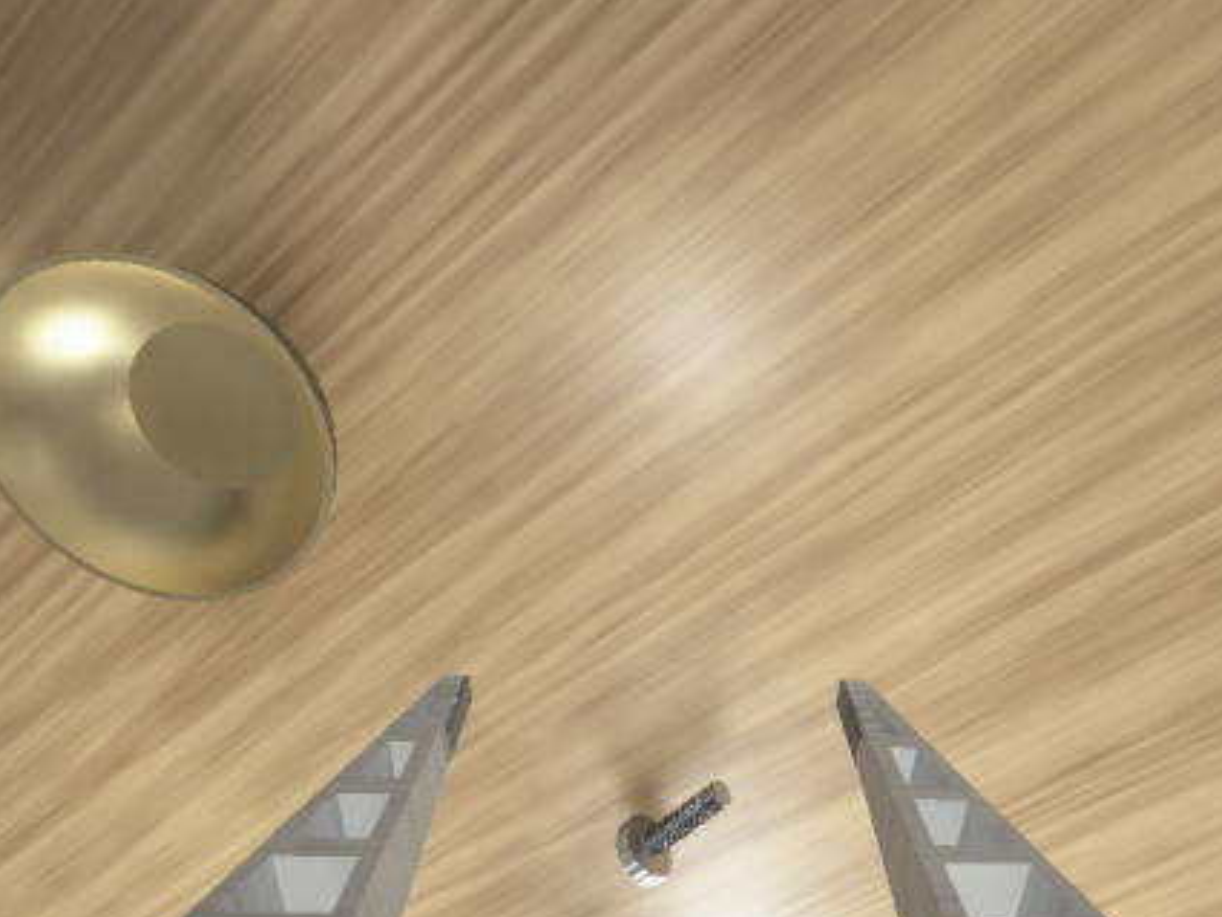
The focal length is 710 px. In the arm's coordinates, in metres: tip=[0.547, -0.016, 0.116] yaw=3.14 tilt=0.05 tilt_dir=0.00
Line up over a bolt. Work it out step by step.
Bolt: pixel (654, 840)
Going straight down, the gripper lands at: (672, 485)
Error right in the image ≈ -0.004 m
Error up in the image ≈ -0.169 m
Image right, in the arm's axes = (cos(yaw), sin(yaw)) = (cos(3.14), sin(3.14)) = (-1.000, 0.002)
Image up, in the arm's axes = (-sin(yaw), cos(yaw)) = (-0.002, -1.000)
Move = error right × image right + error up × image up = -0.004 × (-1.000, 0.002) + (-0.169) × (-0.002, -1.000) = (0.004, 0.169) m
Target = tip + move = (0.547, -0.016) + (0.004, 0.169) = (0.551, 0.153) m
Distance to move = √(0.004² + 0.169²) = 0.169 m
Lined up before moving (within 0.02 m)? 0.169 ≥ 0.02, so no
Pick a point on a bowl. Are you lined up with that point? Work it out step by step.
Bowl: pixel (150, 424)
Going straight down, the gripper lands at: (672, 485)
Error right in the image ≈ -0.204 m
Error up in the image ≈ 0.021 m
Image right, in the arm's axes = (cos(yaw), sin(yaw)) = (cos(3.14), sin(3.14)) = (-1.000, 0.002)
Image up, in the arm's axes = (-sin(yaw), cos(yaw)) = (-0.002, -1.000)
Move = error right × image right + error up × image up = -0.204 × (-1.000, 0.002) + 0.021 × (-0.002, -1.000) = (0.204, -0.021) m
Target = tip + move = (0.547, -0.016) + (0.204, -0.021) = (0.751, -0.037) m
Distance to move = √(0.204² + (-0.021)²) = 0.205 m
Lined up (within 0.02 m)? 0.205 ≥ 0.02, so no
